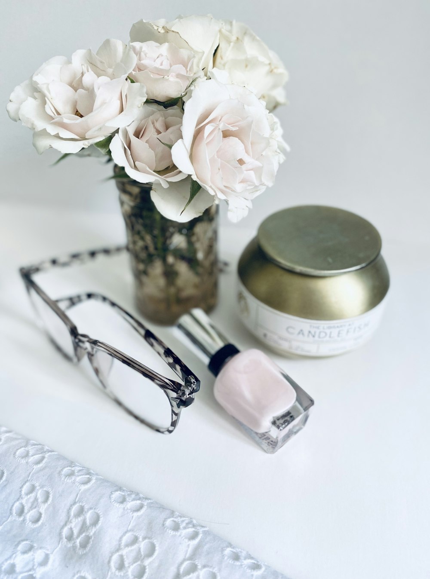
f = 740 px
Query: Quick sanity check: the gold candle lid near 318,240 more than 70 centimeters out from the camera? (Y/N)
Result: N.
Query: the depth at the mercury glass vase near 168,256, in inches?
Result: 19.2 inches.
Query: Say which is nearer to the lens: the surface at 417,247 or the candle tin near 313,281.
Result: The candle tin near 313,281.
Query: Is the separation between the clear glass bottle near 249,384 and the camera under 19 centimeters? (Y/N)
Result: N.
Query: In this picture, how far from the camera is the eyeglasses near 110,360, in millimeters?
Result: 475 millimeters.
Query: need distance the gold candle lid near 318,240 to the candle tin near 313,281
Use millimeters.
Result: 35 millimeters.
